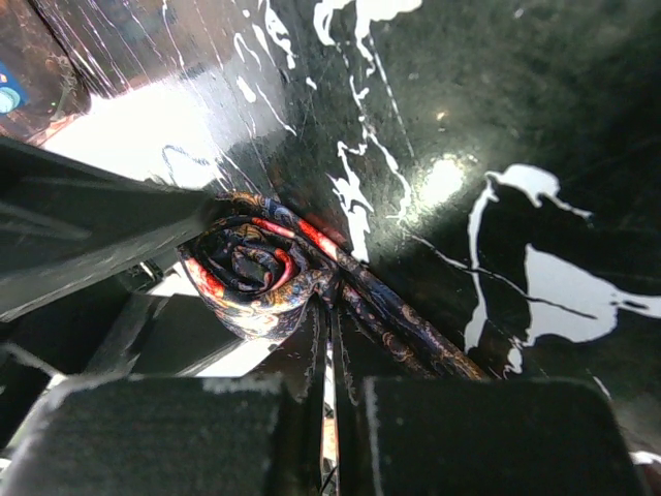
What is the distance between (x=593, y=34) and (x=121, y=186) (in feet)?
0.435

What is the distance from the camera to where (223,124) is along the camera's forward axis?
5.07 inches

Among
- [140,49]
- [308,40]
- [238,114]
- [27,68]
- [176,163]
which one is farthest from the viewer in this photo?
[27,68]

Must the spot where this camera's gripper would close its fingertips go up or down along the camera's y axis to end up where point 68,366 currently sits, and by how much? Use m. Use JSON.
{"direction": "down", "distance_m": 0.030}

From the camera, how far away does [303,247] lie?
136 mm

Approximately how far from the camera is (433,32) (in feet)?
0.145

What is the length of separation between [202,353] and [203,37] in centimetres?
12.6

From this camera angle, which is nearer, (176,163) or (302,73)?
(302,73)

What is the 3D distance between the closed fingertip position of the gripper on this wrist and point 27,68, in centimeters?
36.3

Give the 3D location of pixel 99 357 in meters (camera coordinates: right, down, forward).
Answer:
(-0.108, 0.048, 0.184)

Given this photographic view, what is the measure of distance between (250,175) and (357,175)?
7.4 cm

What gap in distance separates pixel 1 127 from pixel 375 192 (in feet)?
1.487

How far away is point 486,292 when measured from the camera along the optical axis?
7.1cm

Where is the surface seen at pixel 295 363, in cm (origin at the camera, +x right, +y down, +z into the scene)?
(-0.8, 2.4, 8.6)

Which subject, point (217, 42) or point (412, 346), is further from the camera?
point (412, 346)

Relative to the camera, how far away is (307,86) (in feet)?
0.239

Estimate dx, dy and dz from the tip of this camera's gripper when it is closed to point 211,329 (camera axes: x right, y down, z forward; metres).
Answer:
(-0.053, 0.015, 0.031)

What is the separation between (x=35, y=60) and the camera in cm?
34.0

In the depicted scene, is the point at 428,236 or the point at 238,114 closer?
the point at 428,236

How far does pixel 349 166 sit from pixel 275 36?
0.027 metres

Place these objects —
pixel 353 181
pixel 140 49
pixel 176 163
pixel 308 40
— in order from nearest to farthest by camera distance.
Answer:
pixel 308 40, pixel 353 181, pixel 140 49, pixel 176 163

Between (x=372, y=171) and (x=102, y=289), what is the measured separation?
16.6 centimetres

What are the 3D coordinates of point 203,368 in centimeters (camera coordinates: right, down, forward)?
(-5.6, 5.0, 17.4)

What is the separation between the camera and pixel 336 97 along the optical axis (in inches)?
2.67

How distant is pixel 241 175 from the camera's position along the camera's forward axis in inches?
6.11

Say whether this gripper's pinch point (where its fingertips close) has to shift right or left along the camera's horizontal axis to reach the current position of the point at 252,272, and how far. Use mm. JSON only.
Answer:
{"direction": "left", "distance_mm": 25}

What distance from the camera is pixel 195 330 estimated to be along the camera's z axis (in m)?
0.182
